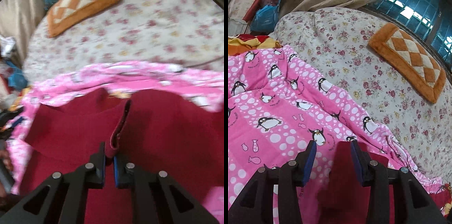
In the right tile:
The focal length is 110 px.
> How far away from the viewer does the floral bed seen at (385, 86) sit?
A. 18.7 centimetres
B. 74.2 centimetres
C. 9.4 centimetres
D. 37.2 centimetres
D
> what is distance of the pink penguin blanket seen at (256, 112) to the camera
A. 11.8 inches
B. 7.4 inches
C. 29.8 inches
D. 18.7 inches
B
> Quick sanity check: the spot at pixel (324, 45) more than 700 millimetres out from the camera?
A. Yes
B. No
B
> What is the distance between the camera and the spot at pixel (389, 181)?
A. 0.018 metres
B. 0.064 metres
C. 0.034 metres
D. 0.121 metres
B
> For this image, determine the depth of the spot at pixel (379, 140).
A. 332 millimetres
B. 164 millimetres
A
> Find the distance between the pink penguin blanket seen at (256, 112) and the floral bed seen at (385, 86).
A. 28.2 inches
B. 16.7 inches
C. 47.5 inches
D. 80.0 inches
B
